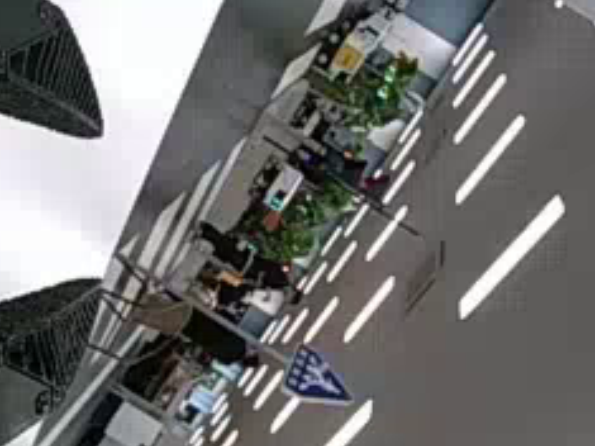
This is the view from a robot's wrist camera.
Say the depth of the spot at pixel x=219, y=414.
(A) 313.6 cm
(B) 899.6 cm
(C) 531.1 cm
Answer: B
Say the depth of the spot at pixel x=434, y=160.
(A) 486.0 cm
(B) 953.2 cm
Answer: B
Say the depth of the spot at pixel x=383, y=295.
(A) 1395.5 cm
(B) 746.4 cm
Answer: B
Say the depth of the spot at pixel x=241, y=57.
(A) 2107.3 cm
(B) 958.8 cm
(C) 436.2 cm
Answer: C
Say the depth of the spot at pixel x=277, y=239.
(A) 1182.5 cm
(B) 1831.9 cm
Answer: A
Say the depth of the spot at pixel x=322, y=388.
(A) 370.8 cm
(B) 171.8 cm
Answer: A
